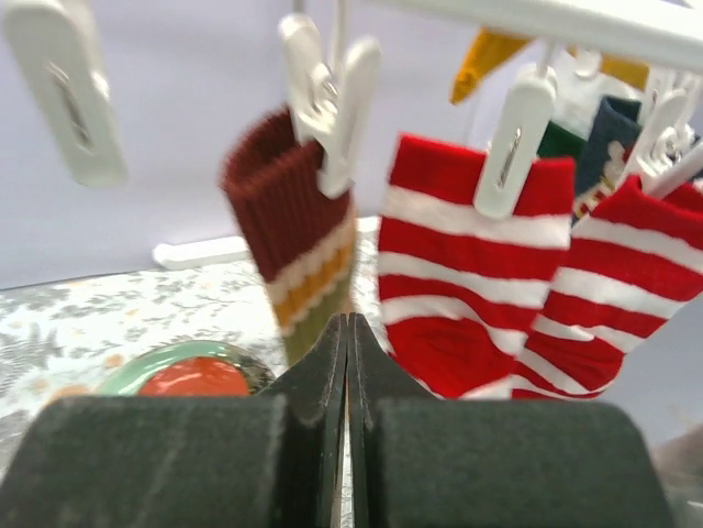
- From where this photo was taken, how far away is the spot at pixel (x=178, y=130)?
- 50.3 cm
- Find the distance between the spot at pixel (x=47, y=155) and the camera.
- 47.5 cm
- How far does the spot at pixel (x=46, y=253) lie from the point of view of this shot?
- 55.2 cm
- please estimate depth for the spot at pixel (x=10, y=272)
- 55.3 cm
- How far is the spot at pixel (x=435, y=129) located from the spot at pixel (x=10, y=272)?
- 60.4 cm
